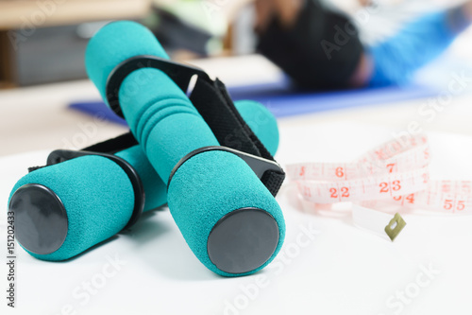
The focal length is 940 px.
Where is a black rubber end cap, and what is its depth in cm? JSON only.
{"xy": [243, 240], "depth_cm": 48.5}
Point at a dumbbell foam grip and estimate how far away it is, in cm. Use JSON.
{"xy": [107, 184], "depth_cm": 53.6}
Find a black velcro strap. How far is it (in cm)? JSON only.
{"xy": [231, 126], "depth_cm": 57.5}
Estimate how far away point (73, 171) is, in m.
0.525
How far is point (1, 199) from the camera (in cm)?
61.3
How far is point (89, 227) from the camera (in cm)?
51.9
